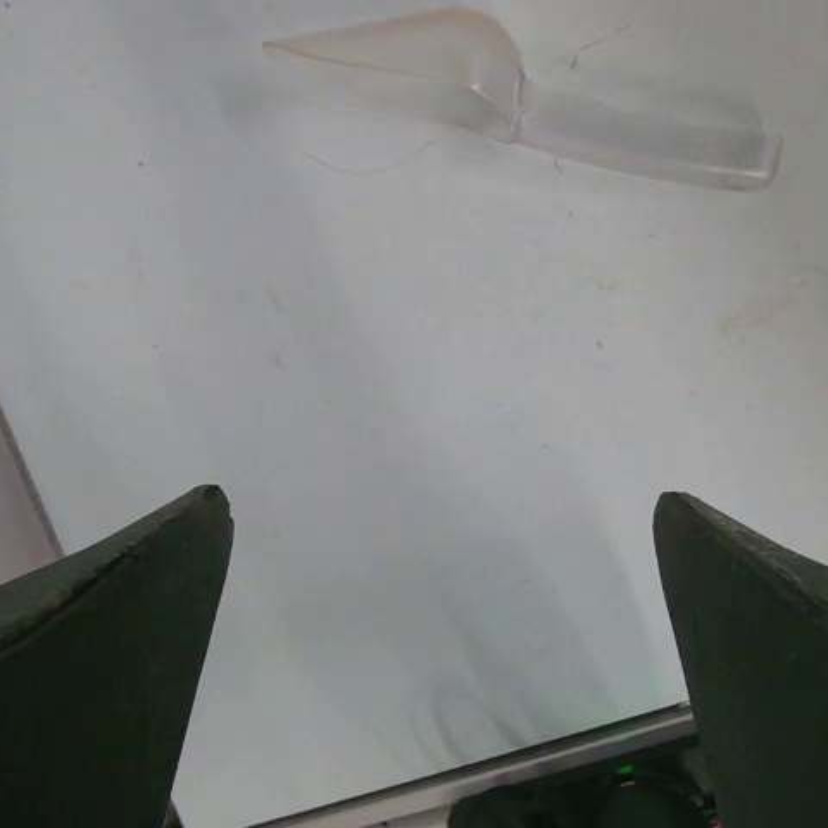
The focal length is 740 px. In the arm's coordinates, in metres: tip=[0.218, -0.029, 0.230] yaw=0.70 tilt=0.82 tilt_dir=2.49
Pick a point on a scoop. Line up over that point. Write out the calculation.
Scoop: at (428, 64)
Where the gripper would land: (539, 411)
Error right in the image ~ -0.054 m
Error up in the image ~ 0.169 m
Image right, in the arm's axes = (cos(yaw), sin(yaw)) = (cos(0.70), sin(0.70)) = (0.765, 0.644)
Image up, in the arm's axes = (-sin(yaw), cos(yaw)) = (-0.644, 0.765)
Move = error right * image right + error up * image up = -0.054 * (0.765, 0.644) + 0.169 * (-0.644, 0.765) = (-0.150, 0.095) m
Goal = tip + move = (0.218, -0.029) + (-0.150, 0.095) = (0.068, 0.066) m
Length of the move = sqrt((-0.150)**2 + 0.095**2) = 0.178 m
Lined up to begin with (within 0.02 m)? 0.178 >= 0.02, so no
